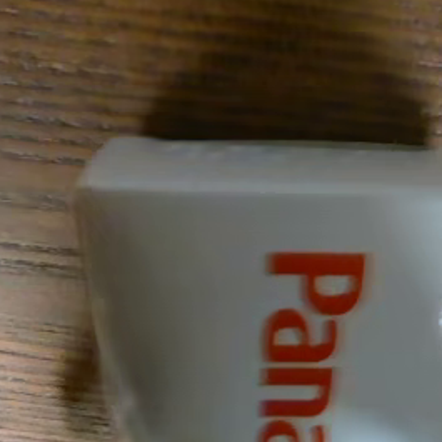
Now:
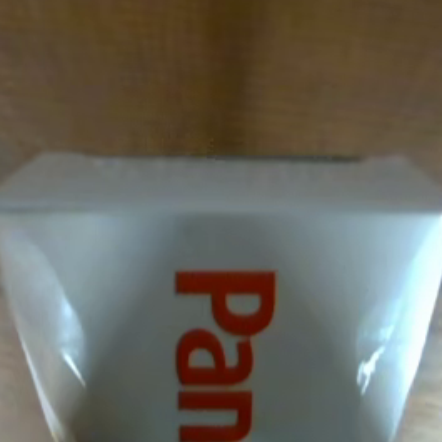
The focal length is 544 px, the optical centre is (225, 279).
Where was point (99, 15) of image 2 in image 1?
out of view
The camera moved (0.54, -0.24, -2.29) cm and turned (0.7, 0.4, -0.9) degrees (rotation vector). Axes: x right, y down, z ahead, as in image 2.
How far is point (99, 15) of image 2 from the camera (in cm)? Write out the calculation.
Match in image 1: out of view, so can't triangulate
Depth by eye ~ 10.0 cm
